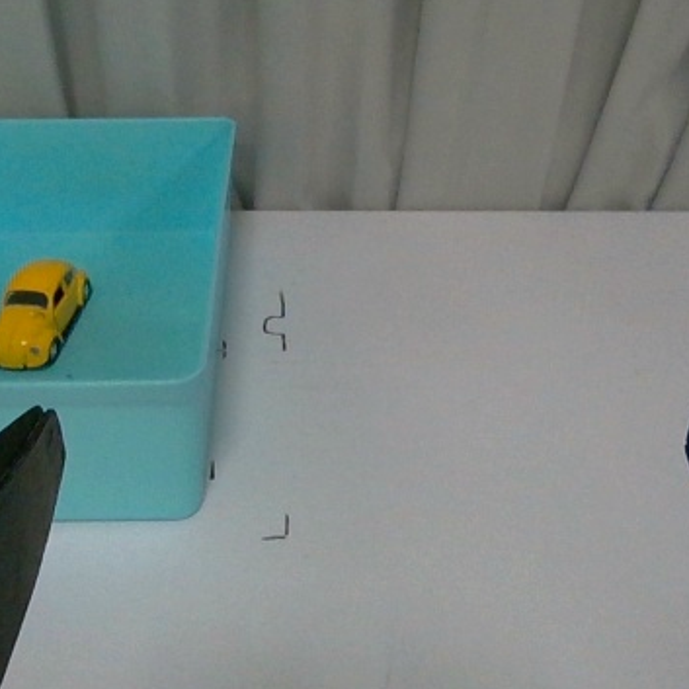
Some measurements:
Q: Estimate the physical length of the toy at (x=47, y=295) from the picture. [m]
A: approximately 0.076 meters
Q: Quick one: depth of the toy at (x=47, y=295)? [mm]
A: approximately 489 millimeters
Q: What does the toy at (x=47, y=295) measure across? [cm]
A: approximately 4.5 centimeters
